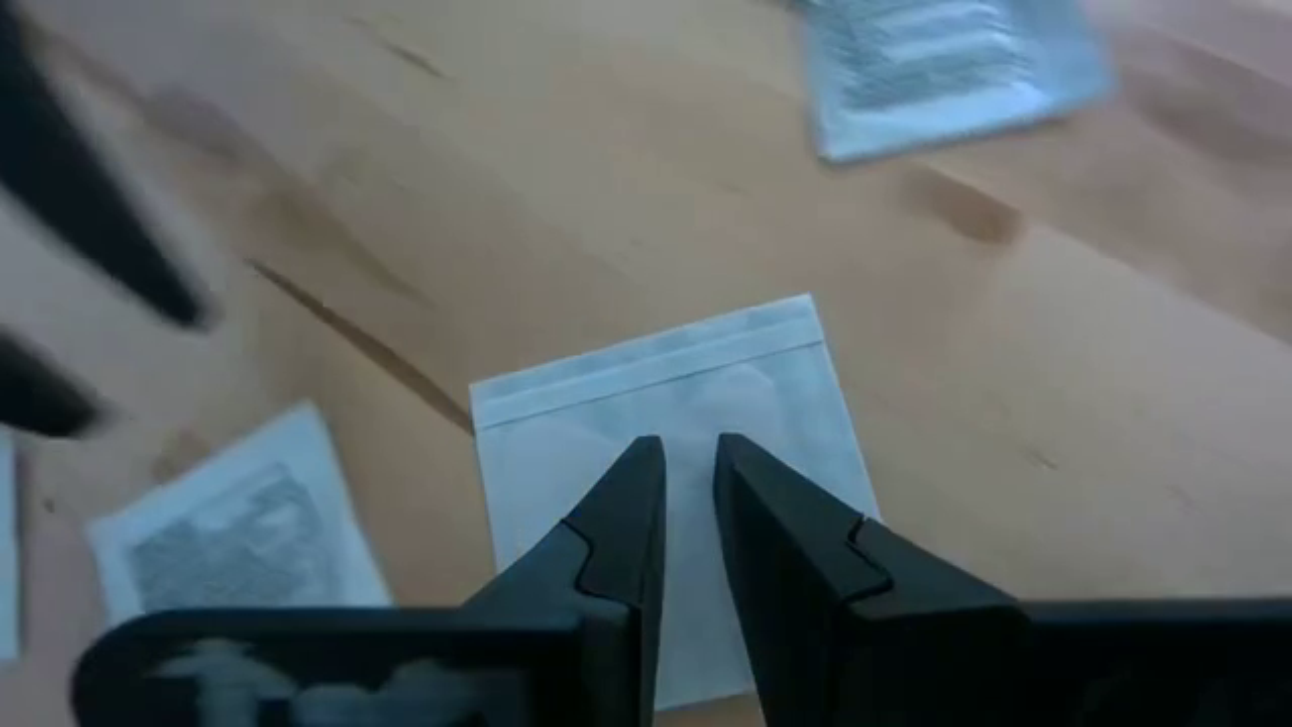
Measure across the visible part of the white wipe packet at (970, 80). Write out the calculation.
True size ≈ 4.7 cm
Endpoints: (810, 80), (1111, 80)
Size in the image = 1111 - 810 = 301 px
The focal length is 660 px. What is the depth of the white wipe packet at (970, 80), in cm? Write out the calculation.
Distance = focal length · true size / size in the image = 660 · 4.7 / 301 = 10.3 cm
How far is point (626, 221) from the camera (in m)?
0.11
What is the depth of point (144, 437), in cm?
11.4
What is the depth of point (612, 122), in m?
0.12
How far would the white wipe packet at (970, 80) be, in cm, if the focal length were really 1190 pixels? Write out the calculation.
Distance = focal length · true size / size in the image = 1190 · 4.7 / 301 = 18.6 cm
